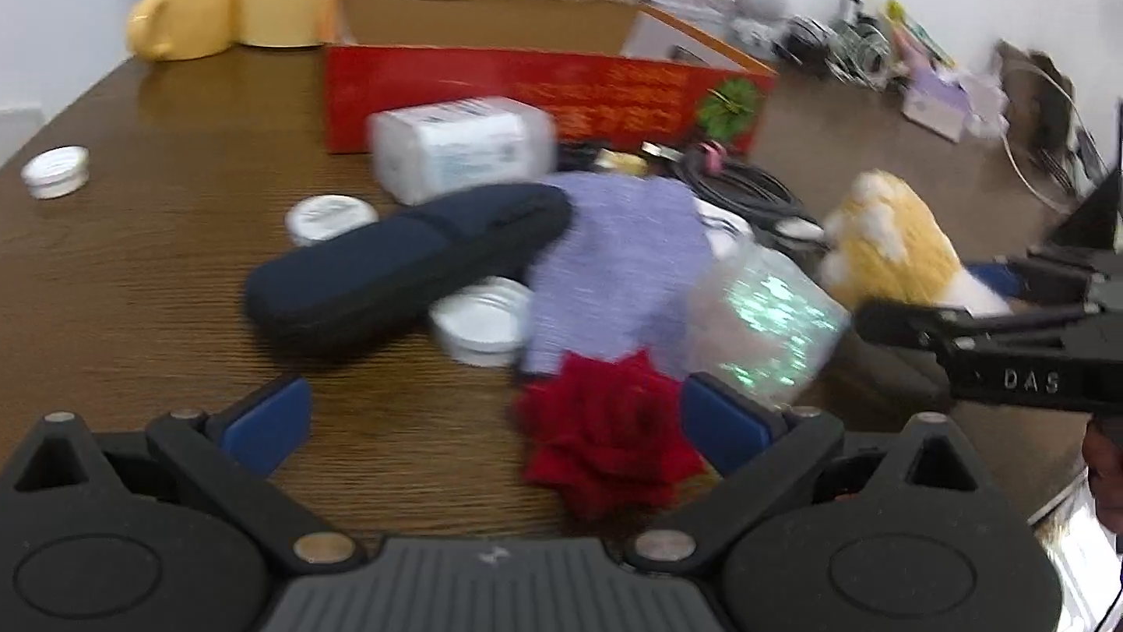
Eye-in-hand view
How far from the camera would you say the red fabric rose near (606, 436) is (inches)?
Around 6.5 in
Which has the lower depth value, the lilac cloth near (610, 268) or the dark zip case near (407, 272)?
The dark zip case
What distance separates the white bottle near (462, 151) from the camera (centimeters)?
Around 29.1 cm
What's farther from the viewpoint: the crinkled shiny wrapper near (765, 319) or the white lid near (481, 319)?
The white lid
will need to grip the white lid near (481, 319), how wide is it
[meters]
Around 0.037 m
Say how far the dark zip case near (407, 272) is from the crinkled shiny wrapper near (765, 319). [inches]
Around 4.8 in
